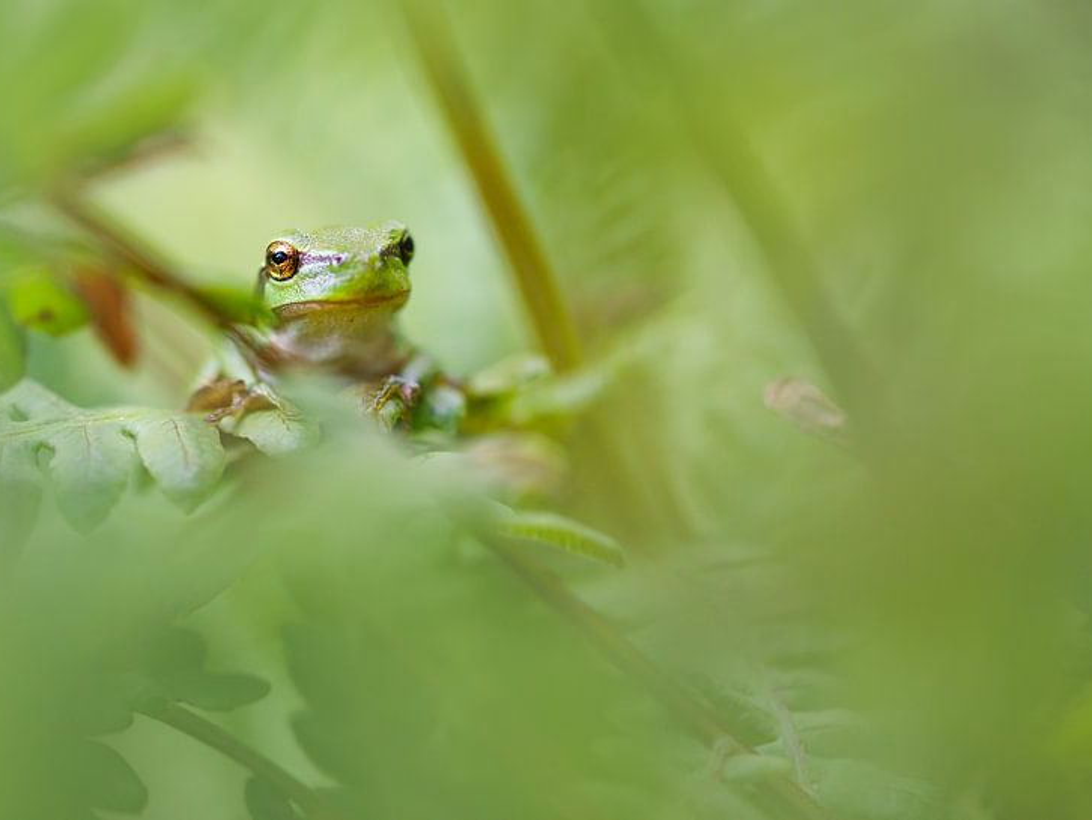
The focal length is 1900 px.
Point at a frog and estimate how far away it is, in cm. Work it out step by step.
Location: (333, 330)
Edge pixels: (233, 327), (462, 387)
Size in the image = √((462 - 233)² + (387 - 327)²) = 237 px
True size ≈ 2.1 cm
Distance from the camera = focal length × true size / size in the image = 1900 × 2.1 / 237 = 16.8 cm
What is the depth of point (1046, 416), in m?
0.148
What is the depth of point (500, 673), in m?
0.128
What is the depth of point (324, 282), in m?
0.168
